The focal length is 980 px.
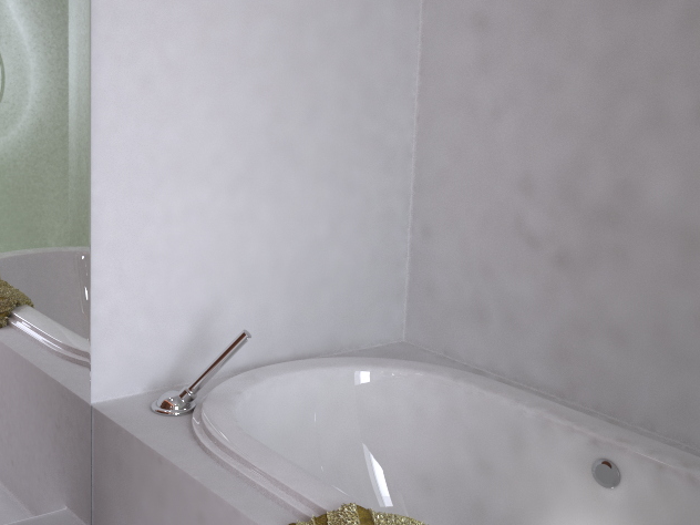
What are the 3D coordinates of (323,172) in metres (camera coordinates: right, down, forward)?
(-0.07, -0.25, 2.73)

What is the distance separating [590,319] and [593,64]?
63 centimetres

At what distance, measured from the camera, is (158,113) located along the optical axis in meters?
2.36

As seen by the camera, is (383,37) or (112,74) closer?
(112,74)

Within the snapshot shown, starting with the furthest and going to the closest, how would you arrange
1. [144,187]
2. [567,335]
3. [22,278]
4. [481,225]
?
[481,225]
[567,335]
[144,187]
[22,278]

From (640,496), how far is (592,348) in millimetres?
422

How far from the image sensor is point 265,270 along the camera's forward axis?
105 inches

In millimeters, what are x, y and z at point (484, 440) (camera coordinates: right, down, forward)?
(339, 449, 2558)

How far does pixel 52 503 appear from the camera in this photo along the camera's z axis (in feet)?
7.73

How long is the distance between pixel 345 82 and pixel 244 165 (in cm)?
40

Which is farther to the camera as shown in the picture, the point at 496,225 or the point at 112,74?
the point at 496,225

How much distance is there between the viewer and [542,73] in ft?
8.34

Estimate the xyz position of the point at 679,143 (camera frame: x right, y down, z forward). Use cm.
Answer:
(74, -27, 227)

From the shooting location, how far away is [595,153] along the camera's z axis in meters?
2.45

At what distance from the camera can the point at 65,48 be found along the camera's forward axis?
2.15m

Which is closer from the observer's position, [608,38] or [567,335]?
[608,38]

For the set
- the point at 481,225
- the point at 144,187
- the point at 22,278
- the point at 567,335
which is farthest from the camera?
the point at 481,225

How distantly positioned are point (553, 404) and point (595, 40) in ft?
2.93

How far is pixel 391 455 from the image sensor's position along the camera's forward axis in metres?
2.69

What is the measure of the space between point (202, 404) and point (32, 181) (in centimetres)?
66

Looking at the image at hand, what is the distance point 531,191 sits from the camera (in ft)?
8.57

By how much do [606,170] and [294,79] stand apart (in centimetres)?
83

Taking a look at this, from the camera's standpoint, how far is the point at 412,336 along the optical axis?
3.02 m
